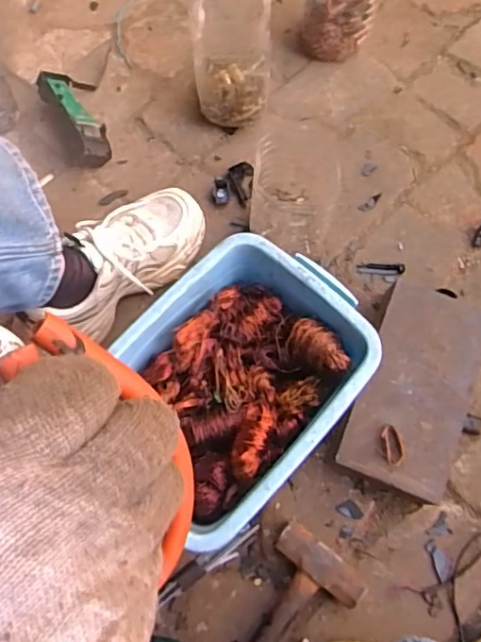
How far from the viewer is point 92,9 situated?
0.859 meters

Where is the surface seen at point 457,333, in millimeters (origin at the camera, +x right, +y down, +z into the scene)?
(239, 14, 643)

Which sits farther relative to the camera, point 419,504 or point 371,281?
point 371,281

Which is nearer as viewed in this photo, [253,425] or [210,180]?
[253,425]

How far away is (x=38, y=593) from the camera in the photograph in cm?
14.0

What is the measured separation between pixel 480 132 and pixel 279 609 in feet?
2.104

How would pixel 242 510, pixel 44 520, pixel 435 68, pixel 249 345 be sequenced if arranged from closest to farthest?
pixel 44 520
pixel 242 510
pixel 249 345
pixel 435 68

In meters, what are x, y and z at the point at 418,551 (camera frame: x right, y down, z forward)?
(0.189, 0.245, 0.629)

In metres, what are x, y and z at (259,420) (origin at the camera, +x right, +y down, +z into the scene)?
(0.018, 0.092, 0.542)

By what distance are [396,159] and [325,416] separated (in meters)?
0.413

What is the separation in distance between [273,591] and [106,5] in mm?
831

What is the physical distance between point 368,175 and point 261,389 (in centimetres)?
35.0

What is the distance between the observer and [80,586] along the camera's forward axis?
147mm

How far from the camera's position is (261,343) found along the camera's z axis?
602mm

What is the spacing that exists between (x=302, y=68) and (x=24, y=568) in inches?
31.80

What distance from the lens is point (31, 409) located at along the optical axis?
0.155 metres

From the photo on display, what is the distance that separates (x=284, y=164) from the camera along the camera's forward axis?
770 mm

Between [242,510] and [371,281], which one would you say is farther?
[371,281]

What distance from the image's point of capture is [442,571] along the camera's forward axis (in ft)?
2.020

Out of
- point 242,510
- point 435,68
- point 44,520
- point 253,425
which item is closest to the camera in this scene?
point 44,520

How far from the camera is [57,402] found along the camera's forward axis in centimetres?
15.7

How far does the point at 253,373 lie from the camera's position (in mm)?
585

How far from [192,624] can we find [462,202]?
0.592 metres
